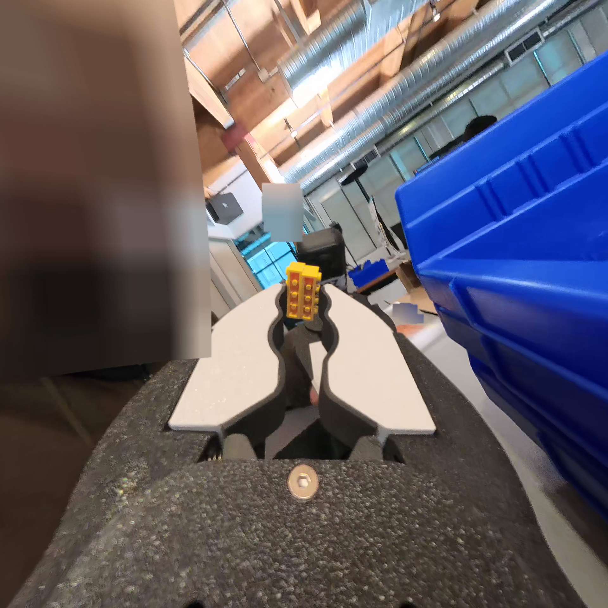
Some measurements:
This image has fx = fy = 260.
Between the yellow brick at (302, 291) and the spot at (418, 104), the one that comes first in depth is the yellow brick at (302, 291).
The camera is separated from the spot at (262, 96) by 10ft.
The distance separating the yellow brick at (302, 291) and the spot at (237, 130) is roughly 12ft.
In this image, the depth of the spot at (232, 153) is roughly 11ft.
The spot at (237, 130) appears at a camera distance of 10ft.
